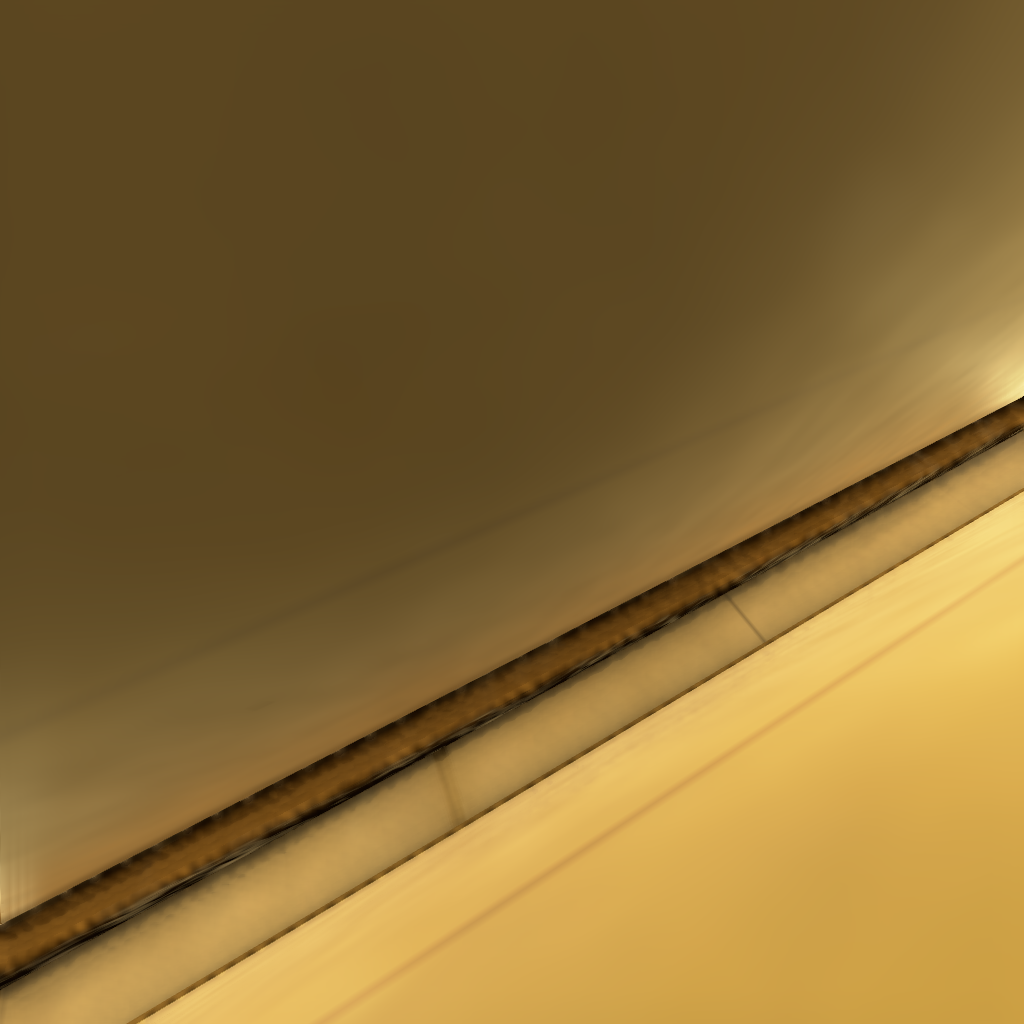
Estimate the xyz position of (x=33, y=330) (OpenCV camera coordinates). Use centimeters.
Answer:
(-8.8, -3.3, 7.0)

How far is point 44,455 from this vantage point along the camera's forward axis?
3.39 inches

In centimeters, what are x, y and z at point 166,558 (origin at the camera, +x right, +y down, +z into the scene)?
(-11.1, 1.5, 12.3)

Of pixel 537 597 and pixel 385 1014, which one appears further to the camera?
pixel 537 597

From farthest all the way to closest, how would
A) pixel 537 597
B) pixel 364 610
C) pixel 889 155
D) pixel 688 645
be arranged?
pixel 688 645 > pixel 537 597 > pixel 364 610 > pixel 889 155

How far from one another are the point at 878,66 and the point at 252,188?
16.1 centimetres

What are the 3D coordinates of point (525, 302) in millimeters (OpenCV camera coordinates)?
(4, -60, 110)

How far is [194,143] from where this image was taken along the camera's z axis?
0.062 metres

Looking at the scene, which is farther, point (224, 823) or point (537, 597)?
point (224, 823)

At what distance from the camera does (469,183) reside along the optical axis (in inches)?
3.25

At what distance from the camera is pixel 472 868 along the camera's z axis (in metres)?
0.204

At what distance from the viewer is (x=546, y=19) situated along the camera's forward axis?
0.069 meters

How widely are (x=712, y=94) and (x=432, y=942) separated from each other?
252 mm

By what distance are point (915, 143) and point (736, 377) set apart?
89mm

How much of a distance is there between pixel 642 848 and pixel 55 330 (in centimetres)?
17.6

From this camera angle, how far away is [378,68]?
0.065 metres

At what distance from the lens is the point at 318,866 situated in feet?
1.514

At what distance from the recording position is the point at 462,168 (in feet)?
0.262

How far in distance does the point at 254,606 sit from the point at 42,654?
61 millimetres

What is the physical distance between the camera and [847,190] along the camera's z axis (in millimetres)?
132

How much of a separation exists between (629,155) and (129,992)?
810 millimetres

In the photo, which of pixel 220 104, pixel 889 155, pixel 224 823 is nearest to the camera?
pixel 220 104

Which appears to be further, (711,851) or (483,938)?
(483,938)
